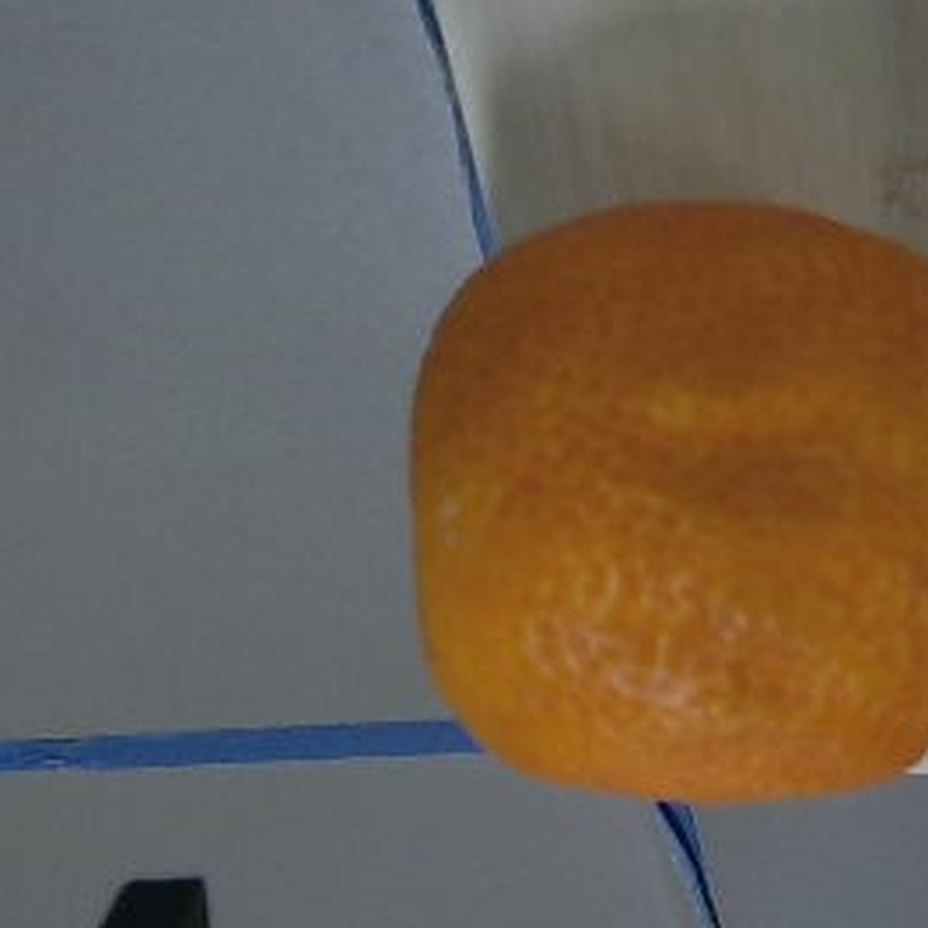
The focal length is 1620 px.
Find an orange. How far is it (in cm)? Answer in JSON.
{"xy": [709, 467], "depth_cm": 16.9}
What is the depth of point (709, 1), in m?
0.201
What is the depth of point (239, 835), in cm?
33.0
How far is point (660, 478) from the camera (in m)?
0.168
